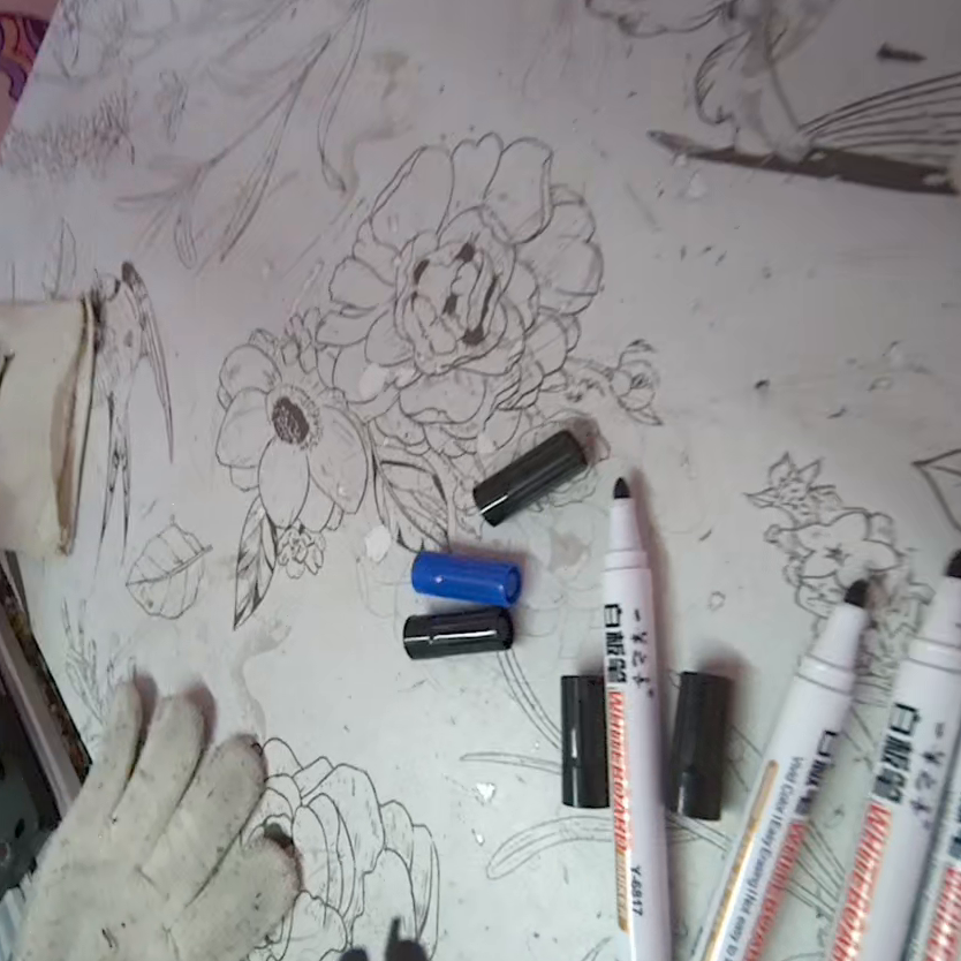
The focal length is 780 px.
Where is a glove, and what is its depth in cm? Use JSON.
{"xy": [144, 902], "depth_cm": 33.1}
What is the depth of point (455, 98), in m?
0.278
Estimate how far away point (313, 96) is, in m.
0.322
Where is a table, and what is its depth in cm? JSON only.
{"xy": [784, 293], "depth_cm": 20.7}
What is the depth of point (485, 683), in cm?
25.1
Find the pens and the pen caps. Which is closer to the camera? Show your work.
Pens: at (890, 855), depth ≈ 17.4 cm
Pen caps: at (467, 577), depth ≈ 24.5 cm
Depths: 17.4 < 24.5
Answer: pens
